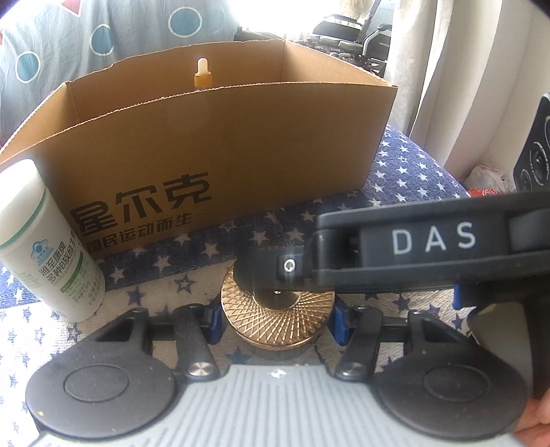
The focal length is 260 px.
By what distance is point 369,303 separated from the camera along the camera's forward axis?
17.8 cm

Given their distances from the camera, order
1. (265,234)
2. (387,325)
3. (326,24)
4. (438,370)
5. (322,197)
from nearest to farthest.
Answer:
(438,370)
(387,325)
(265,234)
(322,197)
(326,24)

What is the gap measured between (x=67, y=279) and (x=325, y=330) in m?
0.173

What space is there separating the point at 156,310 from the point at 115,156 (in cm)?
10.7

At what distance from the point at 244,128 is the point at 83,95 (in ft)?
0.905

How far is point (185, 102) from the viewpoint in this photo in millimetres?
125

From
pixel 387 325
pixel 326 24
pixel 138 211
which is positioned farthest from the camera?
pixel 326 24

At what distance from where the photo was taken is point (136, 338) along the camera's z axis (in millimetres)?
71

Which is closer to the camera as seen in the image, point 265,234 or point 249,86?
point 249,86

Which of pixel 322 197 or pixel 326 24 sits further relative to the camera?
pixel 326 24

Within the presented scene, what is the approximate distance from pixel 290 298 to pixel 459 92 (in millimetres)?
1186

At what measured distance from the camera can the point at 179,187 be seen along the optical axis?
0.171m

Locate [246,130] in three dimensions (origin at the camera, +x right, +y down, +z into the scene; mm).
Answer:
(-20, -68, 157)

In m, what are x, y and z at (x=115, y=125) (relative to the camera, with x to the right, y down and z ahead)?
(-0.092, -0.061, 0.114)

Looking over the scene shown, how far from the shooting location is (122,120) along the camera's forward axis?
0.377ft

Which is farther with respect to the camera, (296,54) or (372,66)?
(372,66)

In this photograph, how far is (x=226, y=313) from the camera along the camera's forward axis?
4.87 inches

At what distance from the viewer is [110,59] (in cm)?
108.2

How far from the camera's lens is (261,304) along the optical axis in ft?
0.415

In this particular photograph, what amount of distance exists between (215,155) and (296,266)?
10.1cm

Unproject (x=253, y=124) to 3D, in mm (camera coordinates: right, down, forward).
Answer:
(-16, -71, 157)

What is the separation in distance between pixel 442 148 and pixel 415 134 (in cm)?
15.9

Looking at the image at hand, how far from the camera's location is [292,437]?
0.040 metres
